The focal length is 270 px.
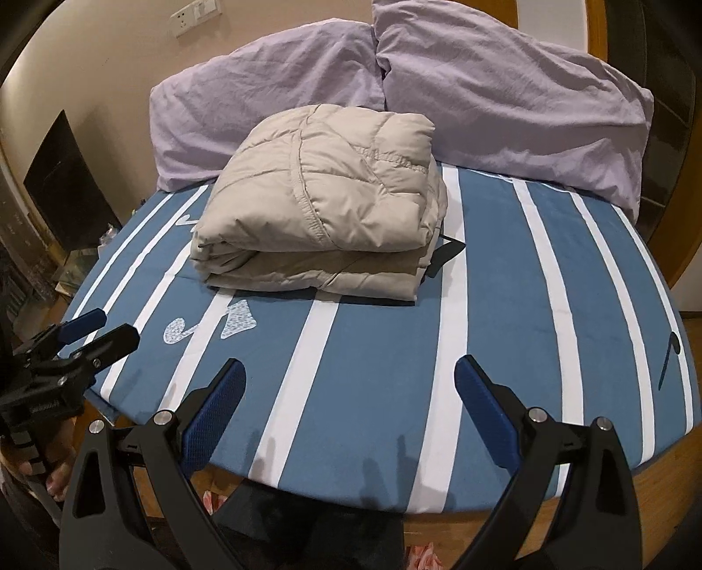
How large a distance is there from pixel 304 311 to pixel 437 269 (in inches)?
6.05

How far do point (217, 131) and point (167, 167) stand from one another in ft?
0.650

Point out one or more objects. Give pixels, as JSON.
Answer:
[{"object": "dark cabinet", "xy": [66, 184]}]

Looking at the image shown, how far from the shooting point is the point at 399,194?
0.835 feet

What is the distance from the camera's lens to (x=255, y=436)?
7.85 inches

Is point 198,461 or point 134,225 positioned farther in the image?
point 134,225

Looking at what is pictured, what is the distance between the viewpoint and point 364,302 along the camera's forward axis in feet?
0.915

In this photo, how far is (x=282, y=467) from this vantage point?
0.592 ft

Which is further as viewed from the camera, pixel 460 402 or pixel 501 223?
pixel 501 223

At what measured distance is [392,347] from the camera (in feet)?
0.799

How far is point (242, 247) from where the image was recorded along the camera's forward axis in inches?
10.06

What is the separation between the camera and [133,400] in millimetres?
220

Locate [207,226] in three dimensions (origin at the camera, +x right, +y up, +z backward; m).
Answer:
(-0.149, 0.060, -0.249)

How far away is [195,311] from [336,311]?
0.591 feet

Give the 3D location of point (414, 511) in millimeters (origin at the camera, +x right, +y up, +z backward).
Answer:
(48, -174, -146)

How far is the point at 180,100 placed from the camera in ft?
1.406

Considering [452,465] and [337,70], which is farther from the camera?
[337,70]

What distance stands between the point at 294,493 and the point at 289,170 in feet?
0.990
